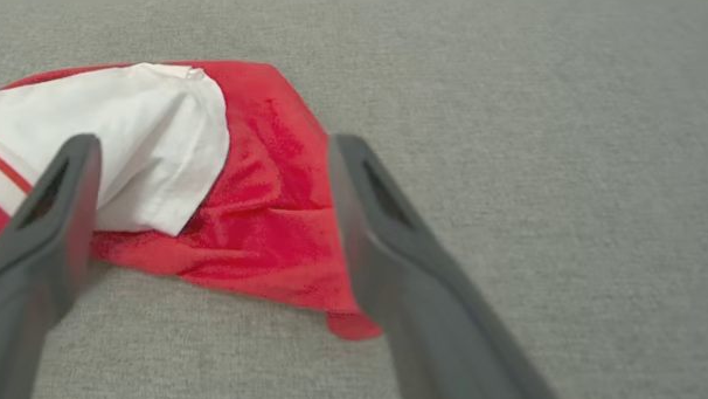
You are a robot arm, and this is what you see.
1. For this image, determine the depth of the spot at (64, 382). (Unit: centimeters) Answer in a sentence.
I'd say 20.3 cm.
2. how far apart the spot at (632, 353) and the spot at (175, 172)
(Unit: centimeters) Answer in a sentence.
It comes to 18.3 cm.
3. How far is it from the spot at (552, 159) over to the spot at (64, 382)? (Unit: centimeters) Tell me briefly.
About 23.7 cm.
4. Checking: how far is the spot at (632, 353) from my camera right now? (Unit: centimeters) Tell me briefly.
Maybe 24.6 cm.
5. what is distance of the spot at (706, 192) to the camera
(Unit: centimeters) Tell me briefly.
Estimated at 30.1 cm.
